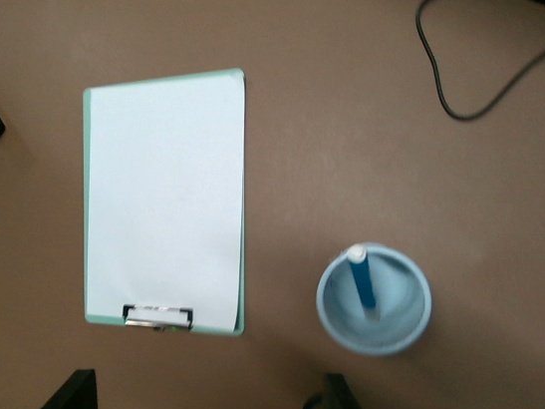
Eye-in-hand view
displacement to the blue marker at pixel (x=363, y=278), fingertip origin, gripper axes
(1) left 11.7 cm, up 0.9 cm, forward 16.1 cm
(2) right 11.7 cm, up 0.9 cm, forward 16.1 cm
(2)
